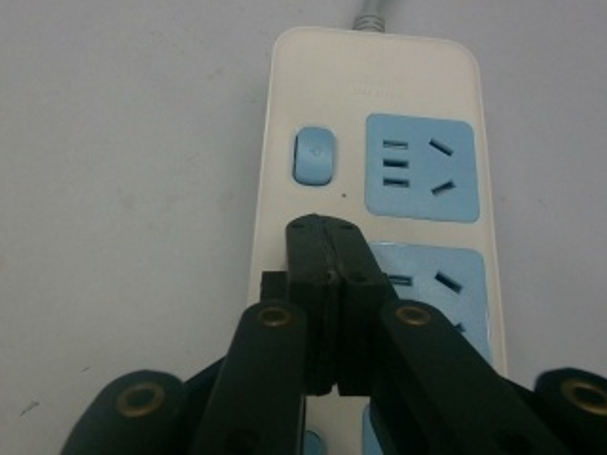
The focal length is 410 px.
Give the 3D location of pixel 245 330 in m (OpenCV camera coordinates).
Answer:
(-0.009, 0.016, 0.065)

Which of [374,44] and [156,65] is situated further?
[156,65]

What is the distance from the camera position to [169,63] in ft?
0.54

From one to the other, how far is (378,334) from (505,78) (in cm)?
15.1

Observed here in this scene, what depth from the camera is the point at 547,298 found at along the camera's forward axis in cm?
14.8

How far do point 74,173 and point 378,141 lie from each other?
108 mm

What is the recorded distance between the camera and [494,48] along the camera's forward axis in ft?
0.59

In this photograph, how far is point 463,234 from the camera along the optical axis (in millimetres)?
121

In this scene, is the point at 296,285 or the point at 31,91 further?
the point at 31,91

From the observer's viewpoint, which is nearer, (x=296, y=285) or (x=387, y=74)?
(x=296, y=285)

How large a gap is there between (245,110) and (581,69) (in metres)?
0.14

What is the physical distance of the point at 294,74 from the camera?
133 millimetres

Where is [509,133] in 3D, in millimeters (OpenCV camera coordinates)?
(82, -37, 168)

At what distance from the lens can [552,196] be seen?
16.1cm

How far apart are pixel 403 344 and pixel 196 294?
0.09 meters

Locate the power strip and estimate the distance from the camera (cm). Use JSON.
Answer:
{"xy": [279, 122], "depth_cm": 12.7}

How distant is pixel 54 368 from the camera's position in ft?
0.41

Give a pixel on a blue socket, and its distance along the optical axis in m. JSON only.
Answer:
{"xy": [422, 167], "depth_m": 0.126}

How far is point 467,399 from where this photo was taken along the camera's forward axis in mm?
53
